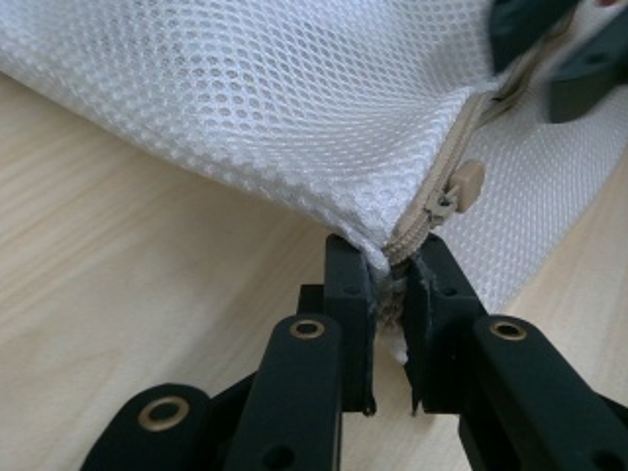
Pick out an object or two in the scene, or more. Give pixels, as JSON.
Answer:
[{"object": "mesh bag", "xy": [303, 108]}]

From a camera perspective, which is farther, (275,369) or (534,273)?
(534,273)

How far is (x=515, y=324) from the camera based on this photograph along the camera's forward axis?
0.07 meters

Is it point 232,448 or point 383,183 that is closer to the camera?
point 232,448

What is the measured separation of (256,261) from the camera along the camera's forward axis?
14.9 centimetres

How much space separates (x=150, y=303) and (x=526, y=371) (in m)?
0.11

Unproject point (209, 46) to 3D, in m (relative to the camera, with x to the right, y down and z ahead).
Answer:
(-0.030, -0.054, 0.123)

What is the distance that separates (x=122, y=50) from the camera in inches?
4.94

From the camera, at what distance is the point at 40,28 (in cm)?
14.7

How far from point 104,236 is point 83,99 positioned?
44mm

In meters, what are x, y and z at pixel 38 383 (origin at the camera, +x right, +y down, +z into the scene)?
(-0.076, 0.041, 0.122)

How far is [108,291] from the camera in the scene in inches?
5.41

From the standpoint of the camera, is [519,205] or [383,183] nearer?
[383,183]

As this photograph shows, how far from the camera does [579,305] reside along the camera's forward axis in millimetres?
156

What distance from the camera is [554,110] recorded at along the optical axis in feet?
0.36

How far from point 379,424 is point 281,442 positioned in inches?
3.41

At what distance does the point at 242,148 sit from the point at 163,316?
0.06 meters

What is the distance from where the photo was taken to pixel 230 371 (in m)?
0.13
